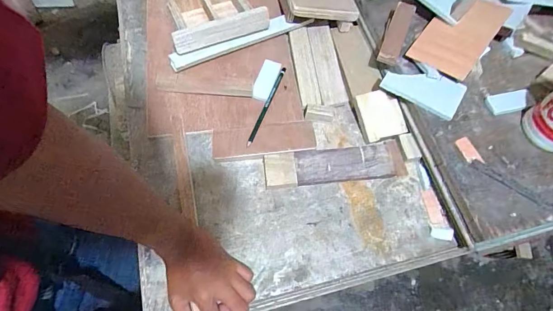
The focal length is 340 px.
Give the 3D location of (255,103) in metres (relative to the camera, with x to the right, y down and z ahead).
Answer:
(-0.034, -0.084, 0.547)

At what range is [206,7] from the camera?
2.011 feet

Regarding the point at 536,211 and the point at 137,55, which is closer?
the point at 536,211

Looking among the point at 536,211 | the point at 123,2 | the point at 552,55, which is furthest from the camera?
the point at 123,2

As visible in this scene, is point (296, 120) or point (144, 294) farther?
point (296, 120)

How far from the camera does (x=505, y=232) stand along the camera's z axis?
0.44m

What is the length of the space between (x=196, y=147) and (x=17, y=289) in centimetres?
27.5

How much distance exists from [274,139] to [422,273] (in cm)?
97.1

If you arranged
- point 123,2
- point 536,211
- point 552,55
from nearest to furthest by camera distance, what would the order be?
point 536,211, point 552,55, point 123,2

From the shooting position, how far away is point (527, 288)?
46.00 inches

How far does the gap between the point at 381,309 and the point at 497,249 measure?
465mm

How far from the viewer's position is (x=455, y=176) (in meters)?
0.46

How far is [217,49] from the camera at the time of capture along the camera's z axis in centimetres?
57.5

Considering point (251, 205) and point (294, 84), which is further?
point (294, 84)

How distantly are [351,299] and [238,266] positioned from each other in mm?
872

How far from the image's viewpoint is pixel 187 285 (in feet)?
1.29

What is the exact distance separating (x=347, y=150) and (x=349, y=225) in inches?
4.43

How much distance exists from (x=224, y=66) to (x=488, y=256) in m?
1.18

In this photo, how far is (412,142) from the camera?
521mm

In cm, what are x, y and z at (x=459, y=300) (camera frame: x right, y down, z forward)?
(63.5, 50.3, 117.3)

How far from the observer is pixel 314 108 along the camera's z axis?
0.53 meters

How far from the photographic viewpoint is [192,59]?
57.8 centimetres

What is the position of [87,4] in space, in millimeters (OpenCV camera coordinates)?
(-915, -731, 1641)
